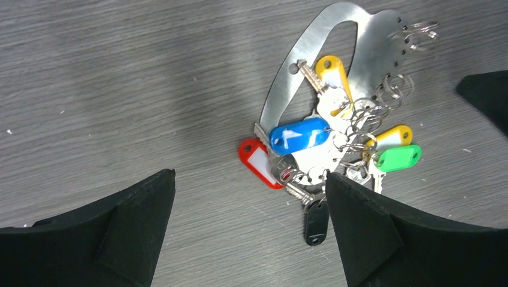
Operator: Are the gripper fingertips closer than 9 cm to the green tag @ [399, 158]?
Robot: No.
